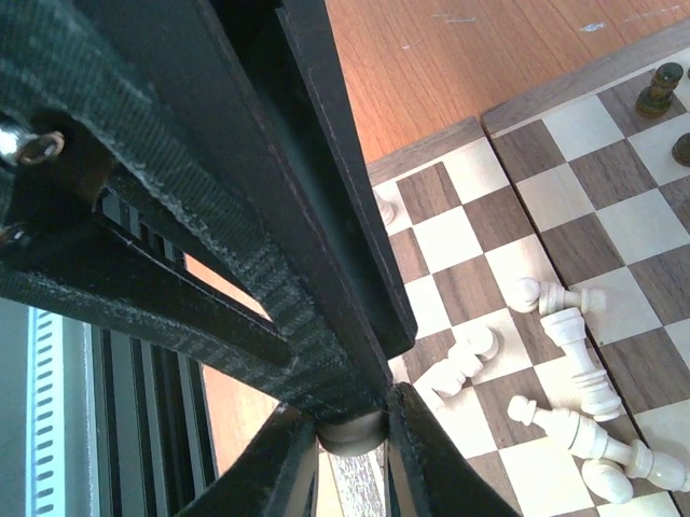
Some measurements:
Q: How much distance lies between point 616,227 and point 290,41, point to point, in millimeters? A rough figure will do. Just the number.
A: 200
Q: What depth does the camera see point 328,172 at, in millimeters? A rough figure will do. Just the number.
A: 72
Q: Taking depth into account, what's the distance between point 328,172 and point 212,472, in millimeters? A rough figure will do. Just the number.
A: 275
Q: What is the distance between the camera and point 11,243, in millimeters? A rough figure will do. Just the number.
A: 63
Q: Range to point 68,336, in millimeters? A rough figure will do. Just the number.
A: 350
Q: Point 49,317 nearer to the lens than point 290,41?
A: No.
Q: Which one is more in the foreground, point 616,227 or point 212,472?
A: point 616,227
